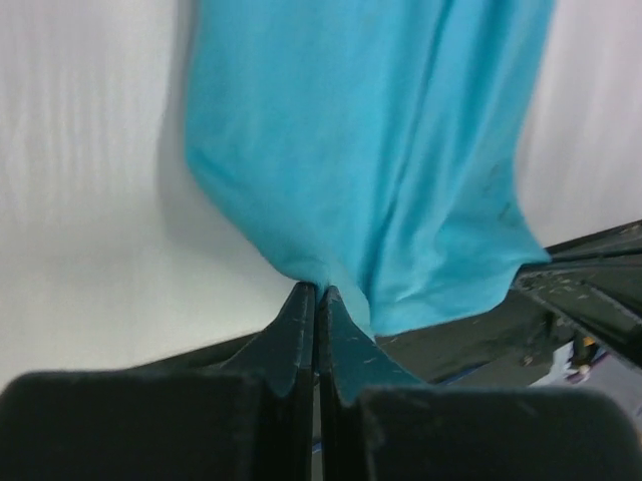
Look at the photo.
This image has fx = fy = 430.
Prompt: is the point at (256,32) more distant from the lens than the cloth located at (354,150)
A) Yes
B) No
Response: B)

